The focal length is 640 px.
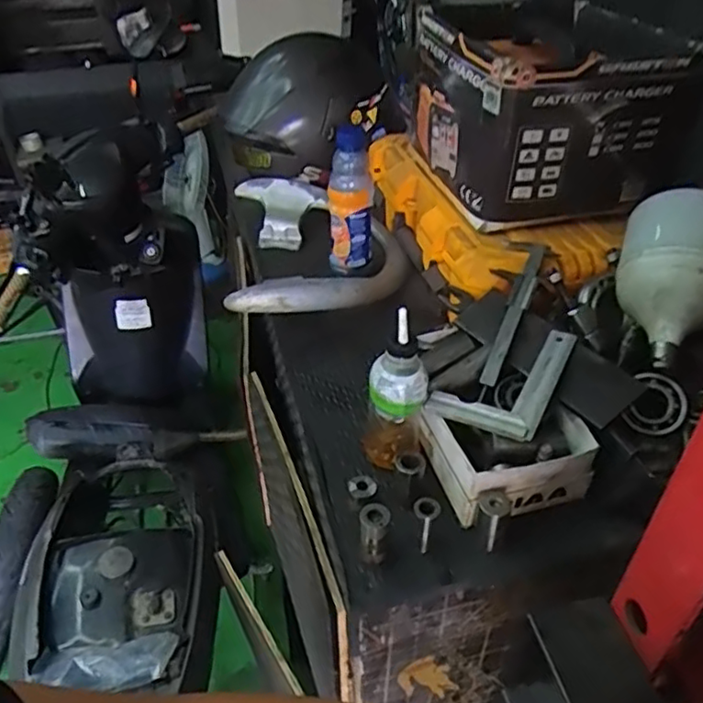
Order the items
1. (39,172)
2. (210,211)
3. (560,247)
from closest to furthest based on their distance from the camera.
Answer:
(560,247), (39,172), (210,211)

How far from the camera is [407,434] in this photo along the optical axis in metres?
0.668

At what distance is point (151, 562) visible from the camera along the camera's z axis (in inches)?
40.62

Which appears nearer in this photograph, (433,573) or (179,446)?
(433,573)

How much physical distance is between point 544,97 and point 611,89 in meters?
0.085

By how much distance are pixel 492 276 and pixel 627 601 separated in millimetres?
445

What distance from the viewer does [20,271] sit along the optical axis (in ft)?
3.823

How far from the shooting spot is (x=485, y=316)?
71.9 cm

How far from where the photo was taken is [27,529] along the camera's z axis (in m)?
1.192

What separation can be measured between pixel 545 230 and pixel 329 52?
1.689 ft

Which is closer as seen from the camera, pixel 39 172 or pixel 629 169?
pixel 629 169

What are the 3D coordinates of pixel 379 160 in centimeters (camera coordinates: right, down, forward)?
(4.6, -31.6, 105.8)

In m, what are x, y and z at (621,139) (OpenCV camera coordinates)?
(0.330, -0.259, 0.781)

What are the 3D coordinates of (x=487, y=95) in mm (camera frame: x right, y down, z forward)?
(159, -298, 747)

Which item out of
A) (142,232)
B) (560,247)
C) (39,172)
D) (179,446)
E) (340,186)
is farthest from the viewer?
(179,446)

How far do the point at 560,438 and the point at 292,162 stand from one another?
2.217 ft

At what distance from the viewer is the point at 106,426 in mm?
1604

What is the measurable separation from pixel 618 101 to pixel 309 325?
1.516 ft

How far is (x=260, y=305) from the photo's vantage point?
2.690ft

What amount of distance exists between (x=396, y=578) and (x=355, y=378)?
27.3 cm

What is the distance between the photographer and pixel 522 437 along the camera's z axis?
1.953 ft

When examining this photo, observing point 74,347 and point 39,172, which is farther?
point 74,347

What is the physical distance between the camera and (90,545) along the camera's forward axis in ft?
3.457
